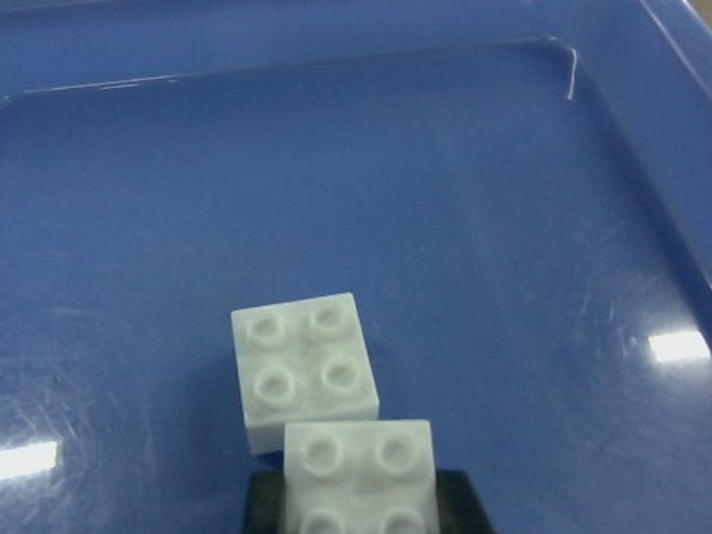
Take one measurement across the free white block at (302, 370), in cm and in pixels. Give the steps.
Physical size ≈ 3.2 cm
Opposite edges: (240, 383), (367, 358)
Size in the image = √((367 − 240)² + (383 − 358)²) = 129 px
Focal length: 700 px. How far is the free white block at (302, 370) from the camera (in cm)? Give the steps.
Depth = focal length × physical size / size in the image = 700 × 3.2 / 129 = 17.4 cm
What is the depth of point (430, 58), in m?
0.27
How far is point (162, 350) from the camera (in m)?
0.20
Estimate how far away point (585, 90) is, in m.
0.26
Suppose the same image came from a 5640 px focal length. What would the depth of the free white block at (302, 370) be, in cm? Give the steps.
Depth = focal length × physical size / size in the image = 5640 × 3.2 / 129 = 139.9 cm
